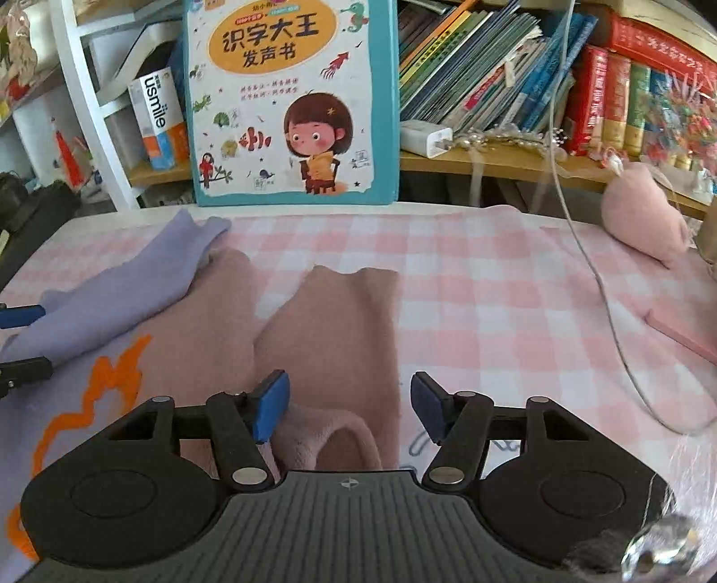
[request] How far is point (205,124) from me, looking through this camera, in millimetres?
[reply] 322 millimetres
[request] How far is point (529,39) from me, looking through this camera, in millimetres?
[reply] 237 millimetres
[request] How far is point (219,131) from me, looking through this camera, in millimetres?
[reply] 323 millimetres
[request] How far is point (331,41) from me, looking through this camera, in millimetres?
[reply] 251 millimetres
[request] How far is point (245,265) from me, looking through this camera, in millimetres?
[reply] 252 millimetres
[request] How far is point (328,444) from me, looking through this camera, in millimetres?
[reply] 123 millimetres
